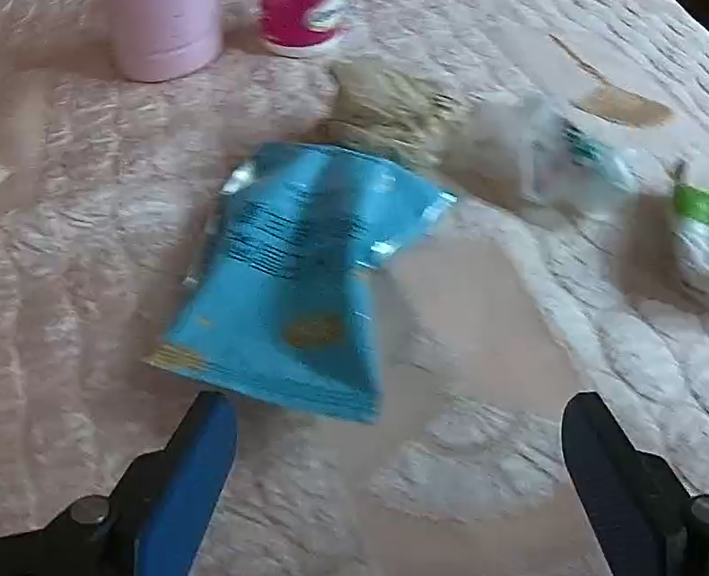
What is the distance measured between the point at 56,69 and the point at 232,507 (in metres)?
0.294

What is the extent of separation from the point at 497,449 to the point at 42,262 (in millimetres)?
197

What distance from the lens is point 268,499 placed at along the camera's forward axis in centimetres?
16.3

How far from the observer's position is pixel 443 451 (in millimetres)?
173

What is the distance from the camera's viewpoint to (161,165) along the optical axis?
0.806ft

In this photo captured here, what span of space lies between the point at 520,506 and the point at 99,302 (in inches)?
6.74

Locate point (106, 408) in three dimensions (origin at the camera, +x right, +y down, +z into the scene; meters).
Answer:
(-0.088, 0.043, 0.178)

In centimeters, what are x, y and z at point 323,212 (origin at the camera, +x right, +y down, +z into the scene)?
(-1.1, -2.7, 19.9)

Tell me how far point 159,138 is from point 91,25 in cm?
16.4

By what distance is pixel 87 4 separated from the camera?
353mm

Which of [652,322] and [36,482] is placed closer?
[36,482]

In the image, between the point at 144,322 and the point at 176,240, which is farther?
the point at 176,240

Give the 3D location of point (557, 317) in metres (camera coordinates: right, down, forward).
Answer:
(0.079, 0.012, 0.206)

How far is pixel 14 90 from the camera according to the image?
0.287 metres

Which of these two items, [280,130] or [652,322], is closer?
[652,322]

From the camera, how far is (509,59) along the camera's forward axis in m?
0.315

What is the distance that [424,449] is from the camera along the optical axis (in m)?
0.173

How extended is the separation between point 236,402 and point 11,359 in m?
0.096

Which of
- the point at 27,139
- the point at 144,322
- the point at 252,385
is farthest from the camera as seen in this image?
the point at 27,139

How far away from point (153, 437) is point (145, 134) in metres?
0.160

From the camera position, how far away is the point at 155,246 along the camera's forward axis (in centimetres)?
21.9

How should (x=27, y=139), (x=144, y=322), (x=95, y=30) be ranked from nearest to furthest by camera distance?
(x=144, y=322) → (x=27, y=139) → (x=95, y=30)

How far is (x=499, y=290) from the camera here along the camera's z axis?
212 mm
